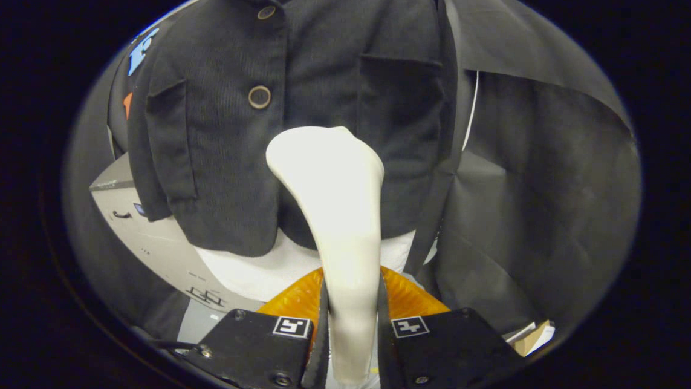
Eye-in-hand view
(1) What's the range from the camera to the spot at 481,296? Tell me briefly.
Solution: It's roughly 24.9 in from the lens.
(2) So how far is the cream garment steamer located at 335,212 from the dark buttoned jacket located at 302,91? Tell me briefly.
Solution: Close to 5.0 in.
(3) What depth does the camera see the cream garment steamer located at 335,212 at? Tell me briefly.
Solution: About 4.9 in from the camera.
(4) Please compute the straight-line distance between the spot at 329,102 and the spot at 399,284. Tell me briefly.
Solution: Estimated: 6.9 in.
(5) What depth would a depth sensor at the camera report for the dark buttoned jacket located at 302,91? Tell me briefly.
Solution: The depth is 5.9 in.
